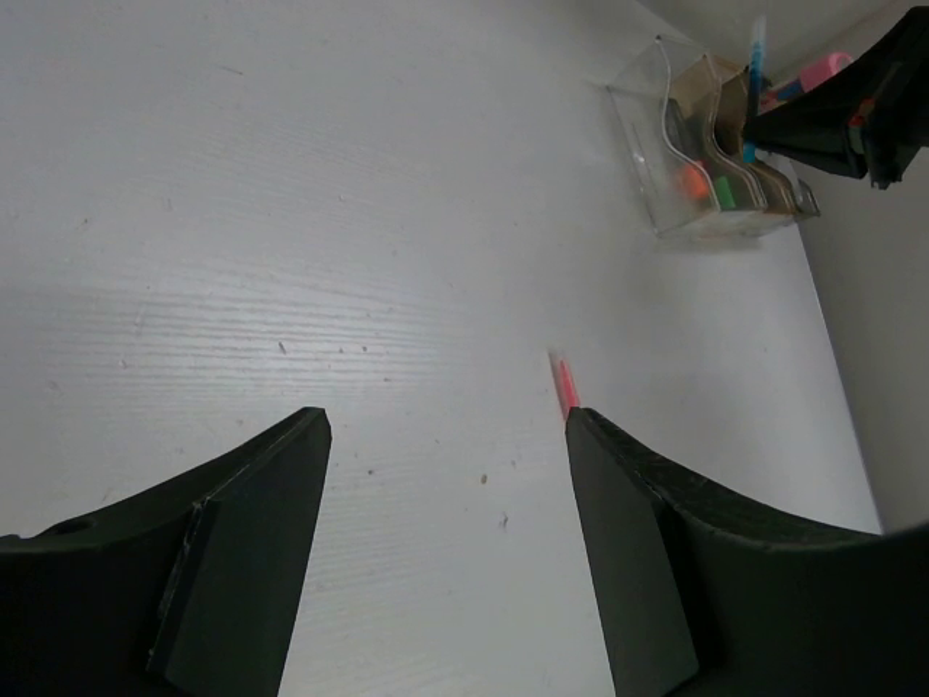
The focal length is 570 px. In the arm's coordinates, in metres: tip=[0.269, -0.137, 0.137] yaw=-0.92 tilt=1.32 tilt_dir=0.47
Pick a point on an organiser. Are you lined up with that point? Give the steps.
Organiser: pixel (682, 170)
Spot straight below the gripper: (279, 482)
Error right in the image ≈ 0.300 m
Error up in the image ≈ 0.285 m
Image right, in the arm's axes = (cos(yaw), sin(yaw)) = (cos(-0.92), sin(-0.92)) = (0.606, -0.796)
Image up, in the arm's axes = (-sin(yaw), cos(yaw)) = (0.796, 0.606)
Move = error right * image right + error up * image up = 0.300 * (0.606, -0.796) + 0.285 * (0.796, 0.606) = (0.409, -0.066) m
New position = tip + move = (0.269, -0.137) + (0.409, -0.066) = (0.678, -0.203) m
Length of the move = sqrt(0.409^2 + (-0.066)^2) = 0.414 m
Lined up (within 0.02 m)? 0.414 >= 0.02, so no
